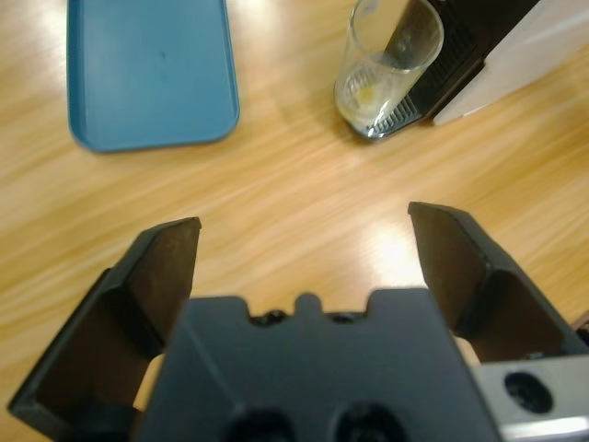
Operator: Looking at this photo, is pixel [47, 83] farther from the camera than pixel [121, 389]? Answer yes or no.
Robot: Yes
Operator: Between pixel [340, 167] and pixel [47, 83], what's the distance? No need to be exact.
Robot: Around 321 millimeters
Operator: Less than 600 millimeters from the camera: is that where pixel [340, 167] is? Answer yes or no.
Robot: Yes
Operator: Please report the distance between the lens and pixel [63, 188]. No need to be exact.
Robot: Around 269 millimeters
